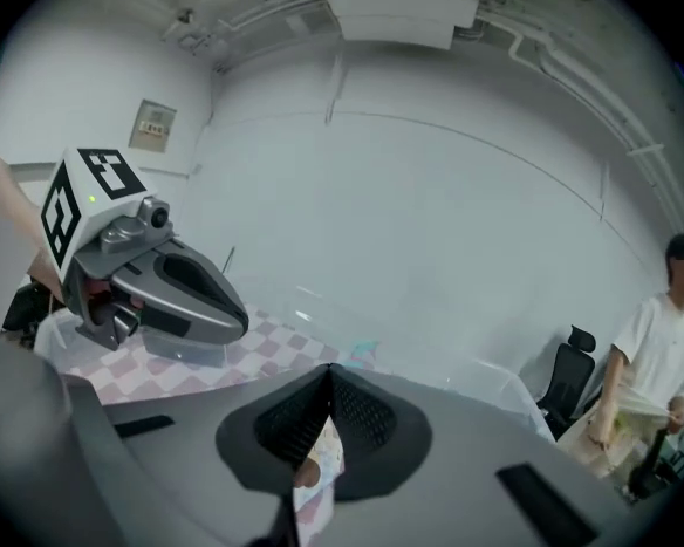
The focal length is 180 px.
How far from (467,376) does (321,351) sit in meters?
0.48

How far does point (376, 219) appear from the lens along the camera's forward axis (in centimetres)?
128.6

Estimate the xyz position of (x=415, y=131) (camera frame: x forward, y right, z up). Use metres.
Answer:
(1.082, 0.558, 1.057)

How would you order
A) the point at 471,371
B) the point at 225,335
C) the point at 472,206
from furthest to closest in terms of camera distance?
the point at 472,206 → the point at 471,371 → the point at 225,335

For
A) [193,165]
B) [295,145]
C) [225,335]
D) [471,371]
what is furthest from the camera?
[193,165]

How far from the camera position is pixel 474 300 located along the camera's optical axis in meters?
1.19

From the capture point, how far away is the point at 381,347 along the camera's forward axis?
424 mm

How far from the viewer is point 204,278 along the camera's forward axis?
0.419 feet

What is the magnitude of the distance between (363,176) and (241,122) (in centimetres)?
155.4

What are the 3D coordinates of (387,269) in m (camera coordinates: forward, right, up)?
(1.333, 0.344, 0.027)

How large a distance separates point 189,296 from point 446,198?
144.8 cm

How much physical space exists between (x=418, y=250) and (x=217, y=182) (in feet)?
7.17

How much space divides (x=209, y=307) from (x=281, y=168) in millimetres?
1682

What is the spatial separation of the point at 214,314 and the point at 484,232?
1.53 metres

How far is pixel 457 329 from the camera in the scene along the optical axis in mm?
1261

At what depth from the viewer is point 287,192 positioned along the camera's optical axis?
1.43 meters

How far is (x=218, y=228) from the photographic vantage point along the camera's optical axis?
1708 millimetres

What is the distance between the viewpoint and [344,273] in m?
1.43

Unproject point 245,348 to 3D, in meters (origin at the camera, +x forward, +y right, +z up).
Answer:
(0.510, -0.319, -0.249)

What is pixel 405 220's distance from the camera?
123.4 centimetres

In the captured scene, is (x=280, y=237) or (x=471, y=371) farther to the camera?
(x=280, y=237)

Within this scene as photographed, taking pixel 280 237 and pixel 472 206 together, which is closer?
pixel 472 206

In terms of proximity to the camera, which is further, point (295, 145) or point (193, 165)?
point (193, 165)
